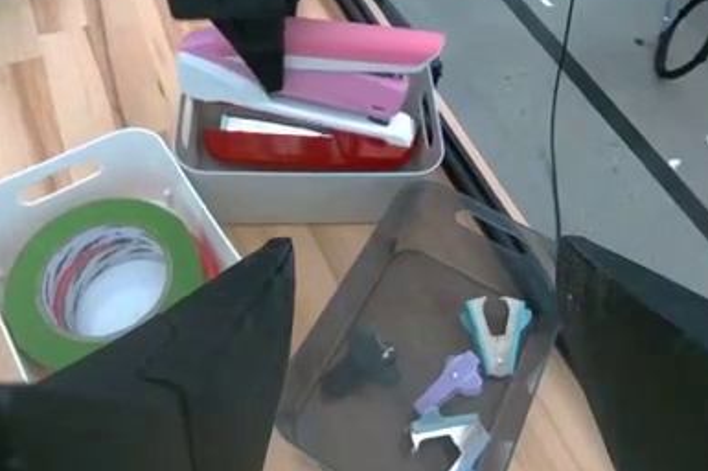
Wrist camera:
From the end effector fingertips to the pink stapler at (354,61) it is 29 cm.
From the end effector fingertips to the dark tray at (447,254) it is 37 cm.
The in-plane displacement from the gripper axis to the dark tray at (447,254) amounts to 5 cm right and 18 cm down.
